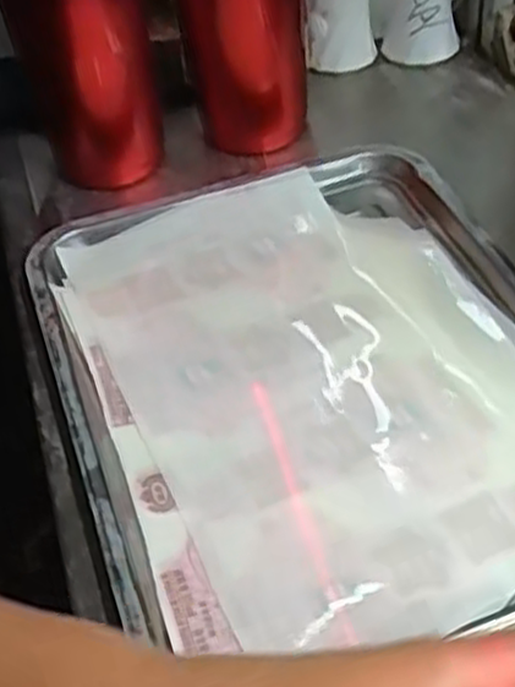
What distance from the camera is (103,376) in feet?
1.515

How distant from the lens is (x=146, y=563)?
0.371m

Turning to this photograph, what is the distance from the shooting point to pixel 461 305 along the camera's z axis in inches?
18.90

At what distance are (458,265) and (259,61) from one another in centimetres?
21.7

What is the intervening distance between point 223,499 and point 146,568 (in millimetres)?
50

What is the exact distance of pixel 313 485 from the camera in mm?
396

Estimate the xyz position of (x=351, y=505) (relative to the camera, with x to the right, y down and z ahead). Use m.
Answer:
(0.044, 0.075, 0.387)

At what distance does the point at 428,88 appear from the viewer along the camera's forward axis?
67.9cm

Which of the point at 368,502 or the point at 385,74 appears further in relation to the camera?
the point at 385,74

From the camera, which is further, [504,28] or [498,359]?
[504,28]

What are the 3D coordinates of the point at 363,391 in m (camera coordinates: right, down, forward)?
(0.056, 0.025, 0.443)

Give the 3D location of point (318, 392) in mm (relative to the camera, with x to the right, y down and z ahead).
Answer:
(32, 26, 445)

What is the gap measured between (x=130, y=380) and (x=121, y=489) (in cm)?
7.8

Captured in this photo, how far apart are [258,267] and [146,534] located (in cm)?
19.4

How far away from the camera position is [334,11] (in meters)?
0.672

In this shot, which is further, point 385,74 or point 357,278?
point 385,74

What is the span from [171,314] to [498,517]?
22.1cm

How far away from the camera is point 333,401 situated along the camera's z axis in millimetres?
439

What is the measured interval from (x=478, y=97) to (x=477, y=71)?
0.049 metres

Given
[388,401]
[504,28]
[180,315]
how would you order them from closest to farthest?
[388,401], [180,315], [504,28]

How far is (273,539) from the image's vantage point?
0.377 m

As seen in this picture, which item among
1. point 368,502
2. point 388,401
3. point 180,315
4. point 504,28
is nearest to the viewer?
point 368,502

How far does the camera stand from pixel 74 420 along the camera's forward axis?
0.425 m
